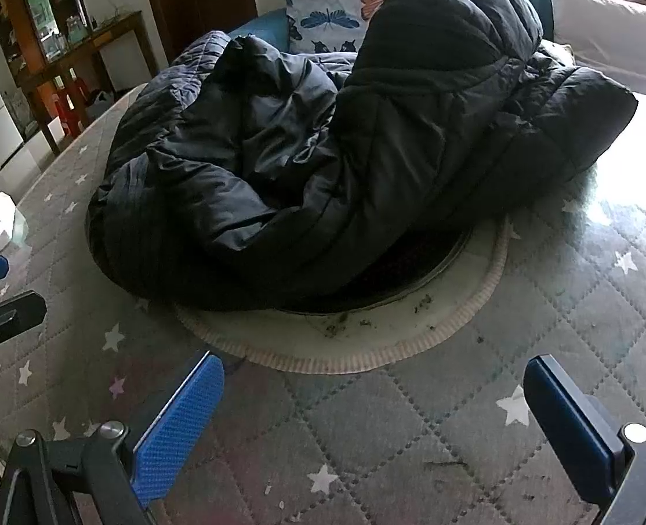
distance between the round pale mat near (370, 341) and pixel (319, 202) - 8.9 cm
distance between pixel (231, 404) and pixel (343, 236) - 12.1 cm
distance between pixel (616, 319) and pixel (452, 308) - 11.4 cm
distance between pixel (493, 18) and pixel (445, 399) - 24.1 cm
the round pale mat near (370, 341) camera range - 20.5 cm
